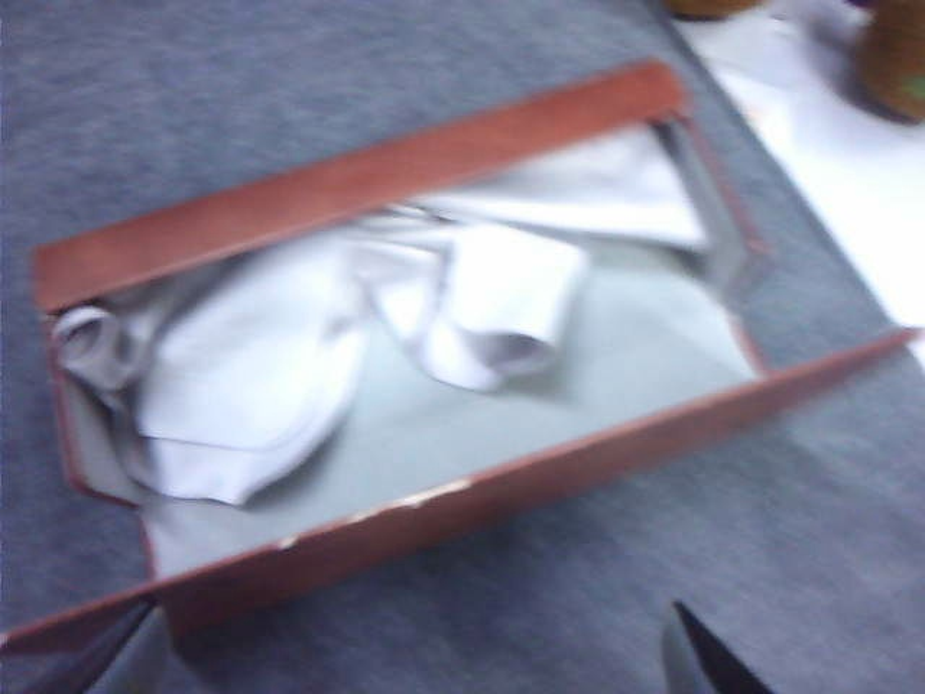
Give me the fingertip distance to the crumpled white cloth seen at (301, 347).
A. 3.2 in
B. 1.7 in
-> A
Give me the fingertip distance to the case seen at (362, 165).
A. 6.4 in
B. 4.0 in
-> B
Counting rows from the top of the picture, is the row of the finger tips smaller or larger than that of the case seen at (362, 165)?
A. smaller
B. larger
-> B
